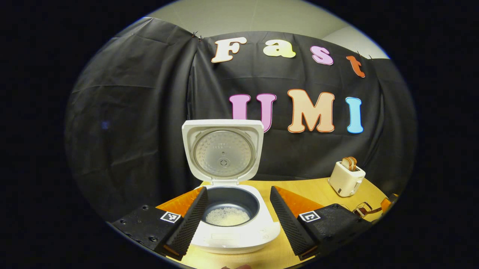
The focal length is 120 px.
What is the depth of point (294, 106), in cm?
61.9
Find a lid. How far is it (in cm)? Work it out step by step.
Pixel: (222, 141)
Opposite edges: (184, 149), (261, 151)
Size in the image = sqrt((261 - 184)^2 + (151 - 149)^2) = 77 px
Actual size: about 22.4 cm
Depth = focal length * actual size / size in the image = 120 * 22.4 / 77 = 34.9 cm
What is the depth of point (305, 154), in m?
0.66
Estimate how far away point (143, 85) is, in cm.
38.6
